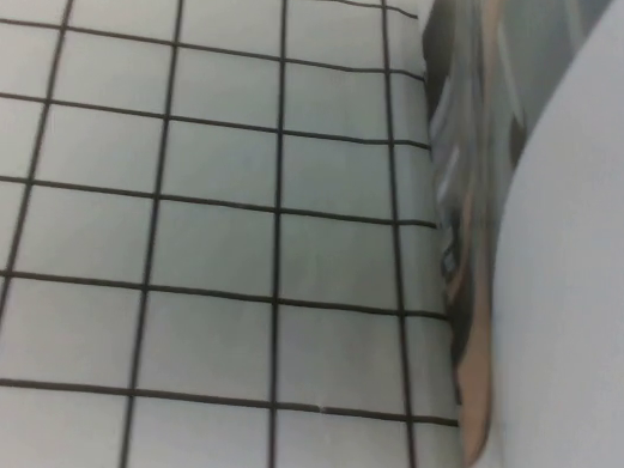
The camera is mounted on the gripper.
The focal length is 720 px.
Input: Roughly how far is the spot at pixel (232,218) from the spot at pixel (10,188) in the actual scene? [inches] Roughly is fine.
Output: 4
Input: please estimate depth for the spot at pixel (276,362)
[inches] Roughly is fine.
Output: 12
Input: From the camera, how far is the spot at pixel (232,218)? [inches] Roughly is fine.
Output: 13
